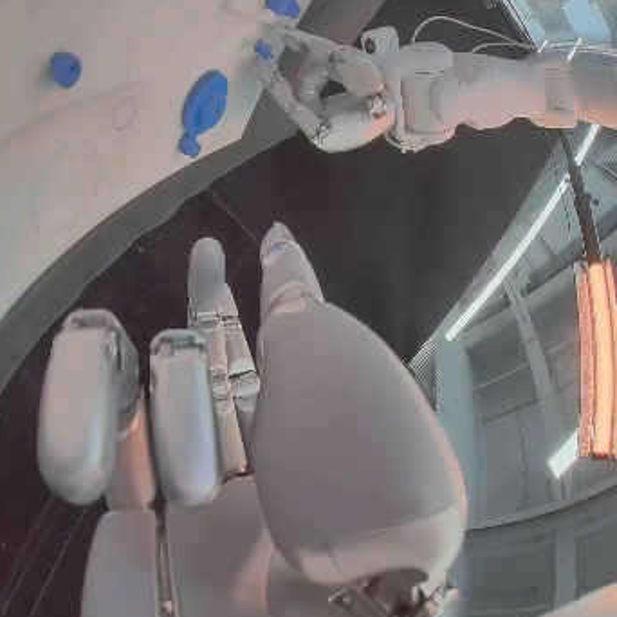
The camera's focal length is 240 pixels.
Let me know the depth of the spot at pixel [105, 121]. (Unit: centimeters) Looks like 12.1 cm.
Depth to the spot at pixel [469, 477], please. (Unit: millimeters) Looks like 1622 mm.
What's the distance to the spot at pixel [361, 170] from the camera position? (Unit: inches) 33.1 in, roughly.
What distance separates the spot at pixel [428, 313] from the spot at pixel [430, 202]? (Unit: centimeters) They're about 43.4 cm apart.
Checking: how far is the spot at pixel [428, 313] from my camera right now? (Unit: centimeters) Roughly 111.9 cm from the viewpoint.
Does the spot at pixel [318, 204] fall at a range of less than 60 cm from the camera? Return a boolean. false
